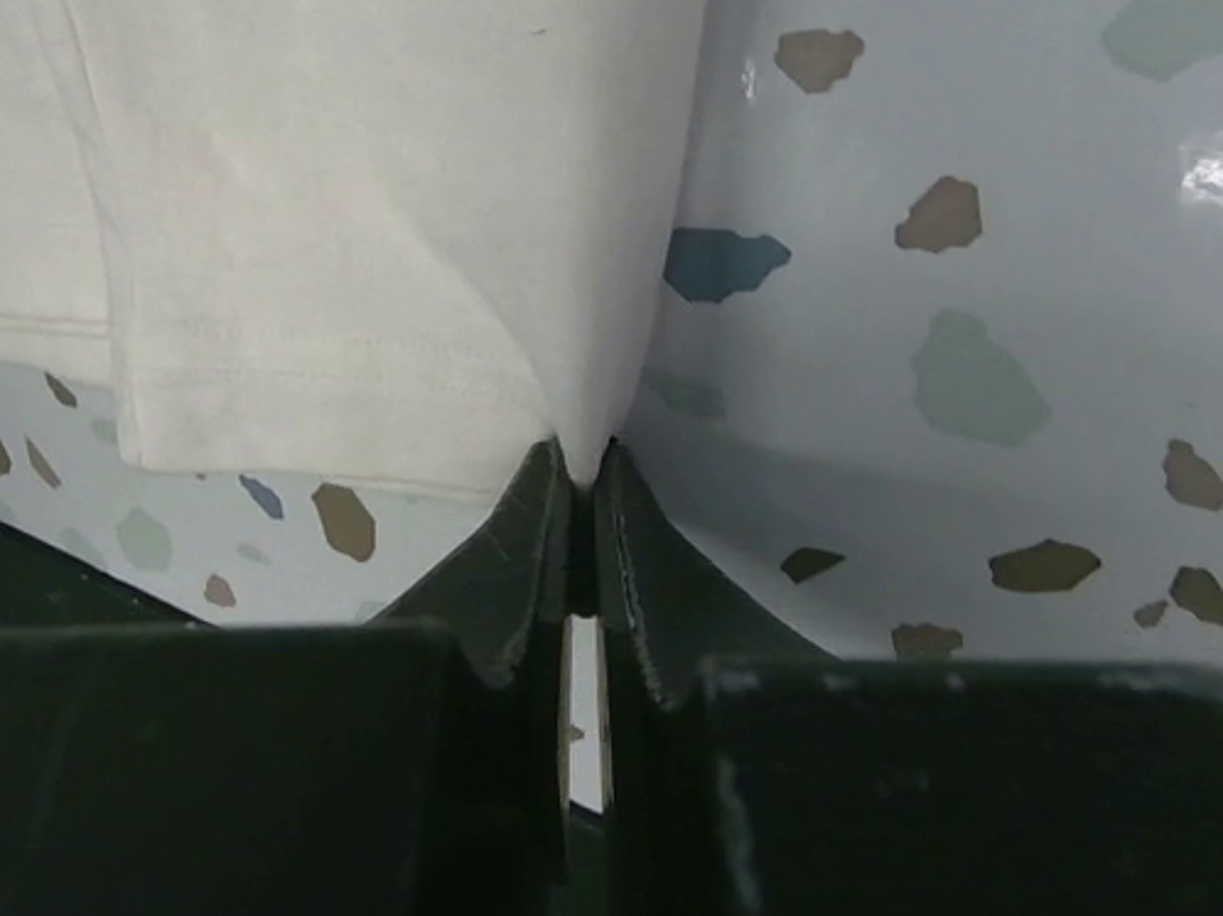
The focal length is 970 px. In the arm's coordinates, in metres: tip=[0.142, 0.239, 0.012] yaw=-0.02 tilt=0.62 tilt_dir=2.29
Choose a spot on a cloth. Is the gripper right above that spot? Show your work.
Cloth: pixel (332, 42)
Going straight down, the gripper lands at: (600, 451)
Error right in the image ~ -0.040 m
Error up in the image ~ 0.061 m
Image right, in the arm's axes = (cos(yaw), sin(yaw)) = (cos(-0.02), sin(-0.02)) = (1.000, -0.020)
Image up, in the arm's axes = (-sin(yaw), cos(yaw)) = (0.020, 1.000)
Move = error right * image right + error up * image up = -0.040 * (1.000, -0.020) + 0.061 * (0.020, 1.000) = (-0.039, 0.062) m
New position = tip + move = (0.142, 0.239) + (-0.039, 0.062) = (0.103, 0.301) m
Distance to move = sqrt((-0.039)**2 + 0.062**2) = 0.073 m
Lined up (within 0.02 m)? 0.073 >= 0.02, so no
